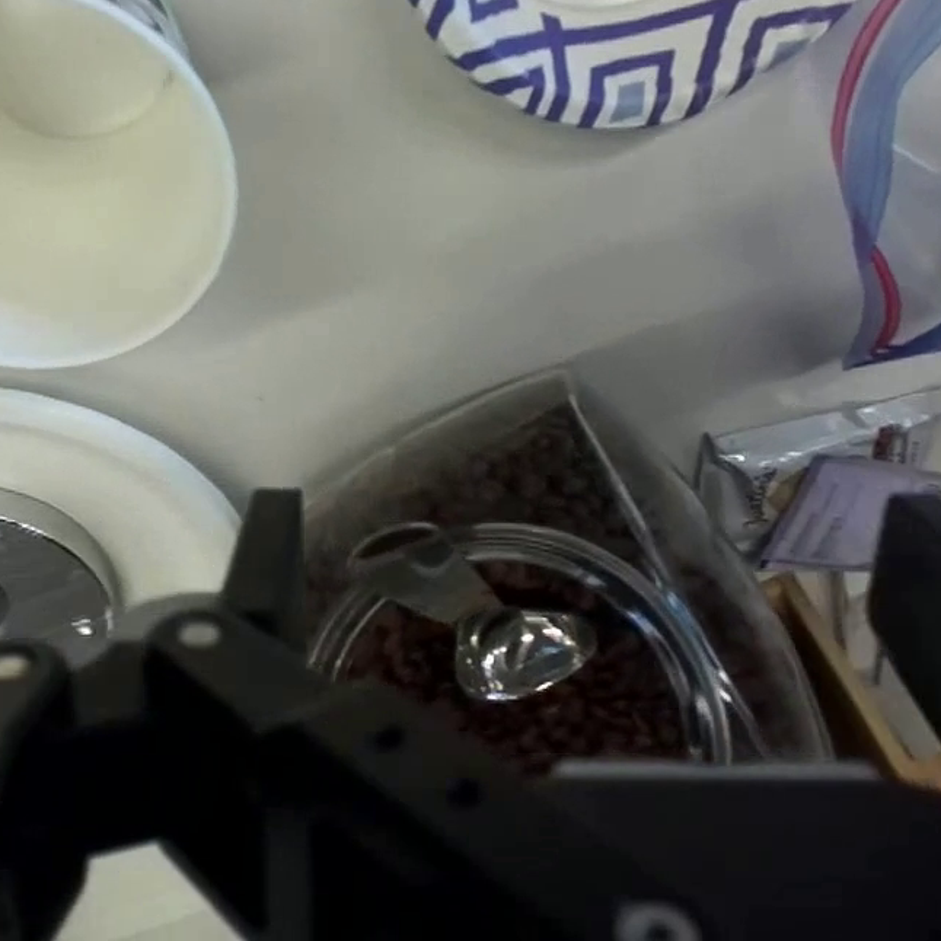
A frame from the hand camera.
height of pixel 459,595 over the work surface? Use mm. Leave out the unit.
116
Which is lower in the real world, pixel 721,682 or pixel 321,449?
pixel 321,449
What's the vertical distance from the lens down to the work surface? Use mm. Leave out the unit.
331
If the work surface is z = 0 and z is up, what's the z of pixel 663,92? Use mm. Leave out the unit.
33
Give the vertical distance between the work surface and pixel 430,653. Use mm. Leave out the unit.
121
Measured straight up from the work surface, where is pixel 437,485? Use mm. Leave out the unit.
77
